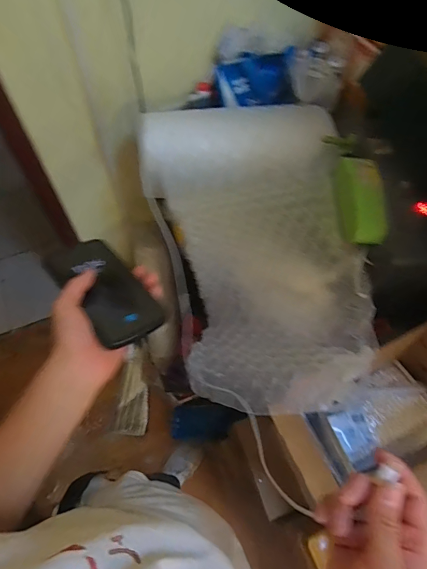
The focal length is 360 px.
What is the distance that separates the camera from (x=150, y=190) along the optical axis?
2.551 ft

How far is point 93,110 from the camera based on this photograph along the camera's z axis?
34.45 inches

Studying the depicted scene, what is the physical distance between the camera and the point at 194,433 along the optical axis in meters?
1.229

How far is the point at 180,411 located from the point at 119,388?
0.327 m

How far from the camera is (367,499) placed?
280mm

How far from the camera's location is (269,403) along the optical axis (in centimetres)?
58.9

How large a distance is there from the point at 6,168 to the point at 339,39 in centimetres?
146.3

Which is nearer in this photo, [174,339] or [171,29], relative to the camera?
[171,29]

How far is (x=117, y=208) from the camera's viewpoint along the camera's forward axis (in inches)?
43.74

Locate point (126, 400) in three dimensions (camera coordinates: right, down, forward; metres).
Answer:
(-0.335, 0.447, 1.403)

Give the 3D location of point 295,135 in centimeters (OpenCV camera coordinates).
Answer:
(17.1, -31.1, 75.9)

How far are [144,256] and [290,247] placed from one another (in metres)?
0.661

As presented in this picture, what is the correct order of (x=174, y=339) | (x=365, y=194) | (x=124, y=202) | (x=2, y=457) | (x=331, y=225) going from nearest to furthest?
1. (x=2, y=457)
2. (x=365, y=194)
3. (x=331, y=225)
4. (x=124, y=202)
5. (x=174, y=339)

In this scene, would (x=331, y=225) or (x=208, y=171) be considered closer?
(x=331, y=225)

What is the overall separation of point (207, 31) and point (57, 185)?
0.525 metres

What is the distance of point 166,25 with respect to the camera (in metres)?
0.737

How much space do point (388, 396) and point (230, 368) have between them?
0.351 meters

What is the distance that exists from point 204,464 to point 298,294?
2.768ft

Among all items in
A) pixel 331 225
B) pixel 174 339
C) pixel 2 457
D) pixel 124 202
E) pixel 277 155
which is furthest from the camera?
pixel 174 339

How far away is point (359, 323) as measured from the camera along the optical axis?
2.002 ft

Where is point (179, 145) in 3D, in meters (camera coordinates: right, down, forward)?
(-0.072, -0.290, 0.758)

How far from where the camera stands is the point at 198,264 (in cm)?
74.0

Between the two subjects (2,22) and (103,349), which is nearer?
(103,349)
